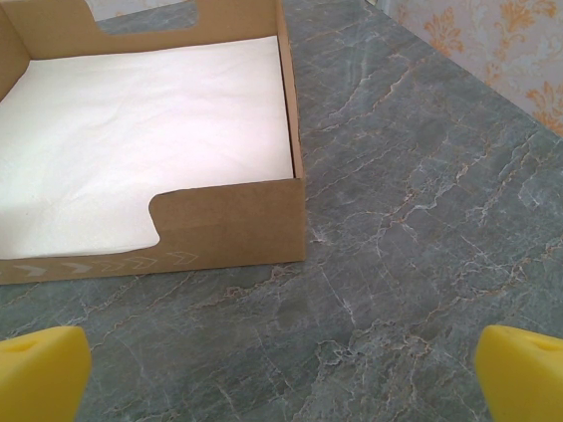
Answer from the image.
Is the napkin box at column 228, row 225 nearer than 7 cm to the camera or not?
No.
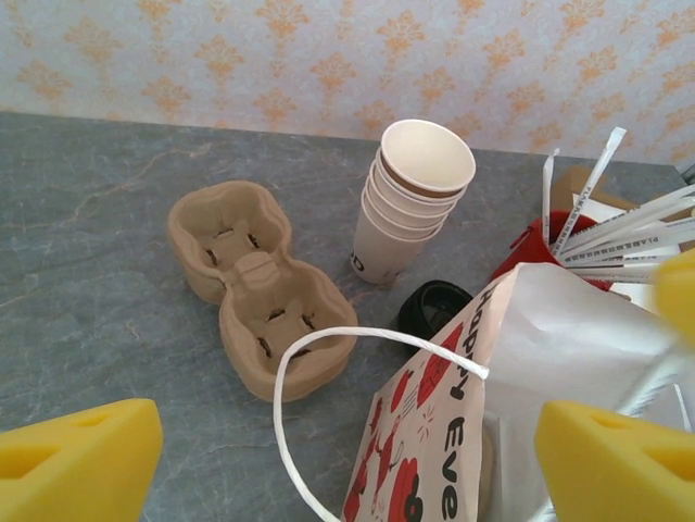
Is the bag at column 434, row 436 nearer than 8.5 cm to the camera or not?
No.
